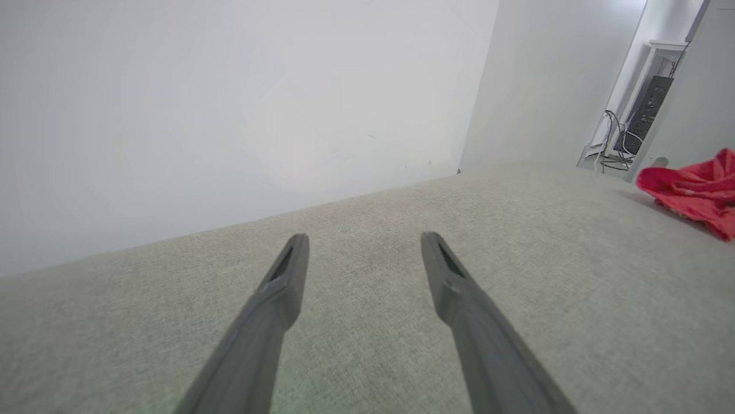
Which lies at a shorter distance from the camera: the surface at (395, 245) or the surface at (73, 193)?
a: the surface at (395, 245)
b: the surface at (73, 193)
a
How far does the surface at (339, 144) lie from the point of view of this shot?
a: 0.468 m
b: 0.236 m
a
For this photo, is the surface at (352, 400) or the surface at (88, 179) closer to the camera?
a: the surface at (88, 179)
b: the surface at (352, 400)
b
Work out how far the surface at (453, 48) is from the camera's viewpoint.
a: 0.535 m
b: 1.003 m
a
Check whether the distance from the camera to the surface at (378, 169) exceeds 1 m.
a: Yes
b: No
b
